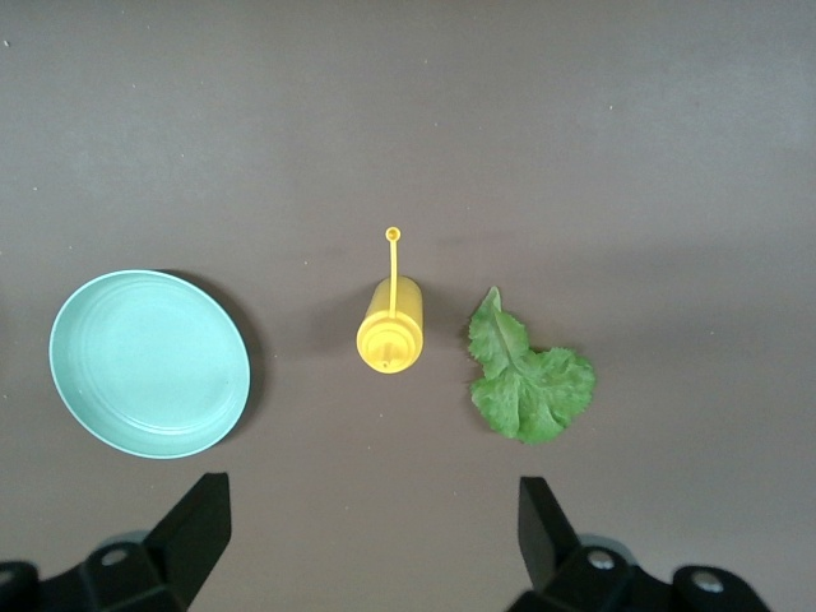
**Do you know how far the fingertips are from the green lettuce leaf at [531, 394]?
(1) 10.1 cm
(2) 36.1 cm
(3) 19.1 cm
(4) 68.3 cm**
2

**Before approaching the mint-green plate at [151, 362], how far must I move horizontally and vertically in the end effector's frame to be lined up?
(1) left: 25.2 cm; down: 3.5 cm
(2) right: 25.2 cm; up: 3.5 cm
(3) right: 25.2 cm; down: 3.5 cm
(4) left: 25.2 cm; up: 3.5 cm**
1

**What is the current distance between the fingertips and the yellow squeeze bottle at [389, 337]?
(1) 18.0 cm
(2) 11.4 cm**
1

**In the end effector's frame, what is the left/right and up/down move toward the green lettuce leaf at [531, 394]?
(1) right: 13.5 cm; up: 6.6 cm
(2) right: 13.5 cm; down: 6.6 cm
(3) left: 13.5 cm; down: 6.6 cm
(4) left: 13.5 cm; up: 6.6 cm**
2

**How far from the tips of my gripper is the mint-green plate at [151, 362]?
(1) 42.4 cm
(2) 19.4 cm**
1

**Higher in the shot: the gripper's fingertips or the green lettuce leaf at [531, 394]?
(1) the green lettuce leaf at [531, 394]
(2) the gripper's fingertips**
1

